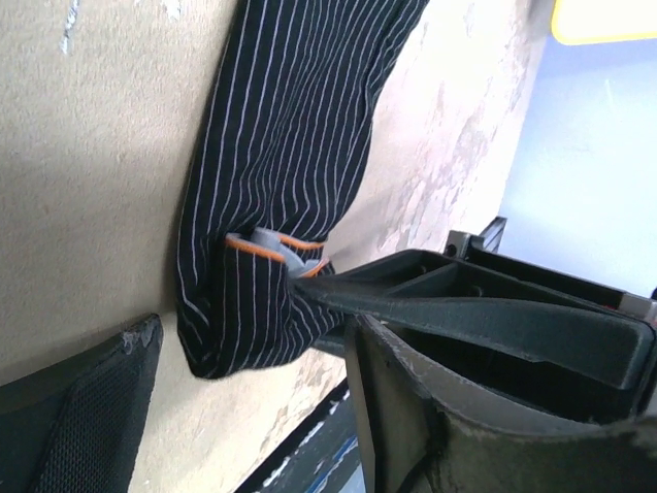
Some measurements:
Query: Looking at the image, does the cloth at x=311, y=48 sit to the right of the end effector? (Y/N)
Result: Y
